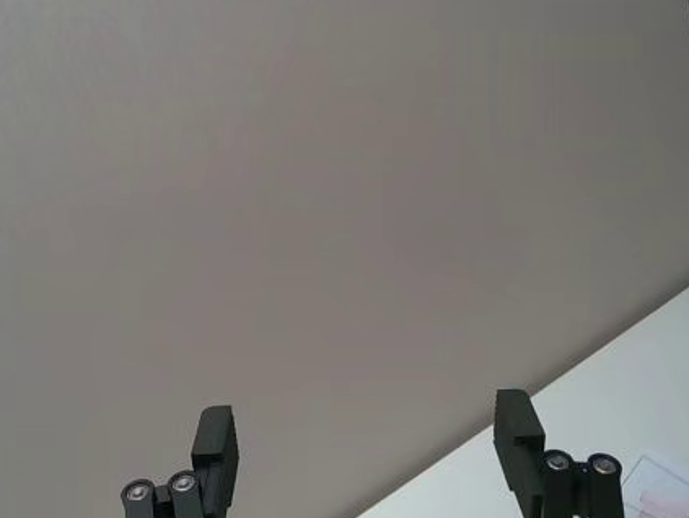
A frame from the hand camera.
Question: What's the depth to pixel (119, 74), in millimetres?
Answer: 294

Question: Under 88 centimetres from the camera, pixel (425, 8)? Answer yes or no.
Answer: Yes

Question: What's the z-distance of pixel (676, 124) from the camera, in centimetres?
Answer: 49.5

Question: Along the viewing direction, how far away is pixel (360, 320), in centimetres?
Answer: 39.2

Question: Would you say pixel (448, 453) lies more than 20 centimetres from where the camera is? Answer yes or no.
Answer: Yes

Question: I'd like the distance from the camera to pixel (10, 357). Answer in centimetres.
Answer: 30.2

